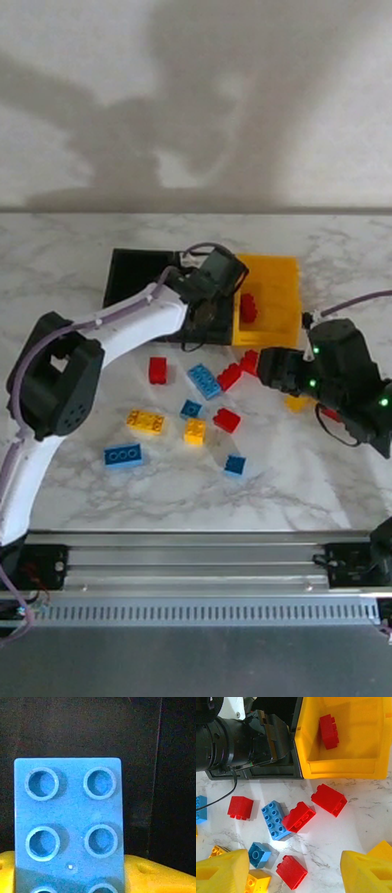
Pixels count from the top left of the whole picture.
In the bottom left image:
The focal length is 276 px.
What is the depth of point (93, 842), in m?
0.078
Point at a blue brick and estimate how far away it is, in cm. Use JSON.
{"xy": [68, 827], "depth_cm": 7.8}
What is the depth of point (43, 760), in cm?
7.9
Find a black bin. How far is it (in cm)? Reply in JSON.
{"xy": [55, 701], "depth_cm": 13.4}
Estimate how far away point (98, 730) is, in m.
0.135
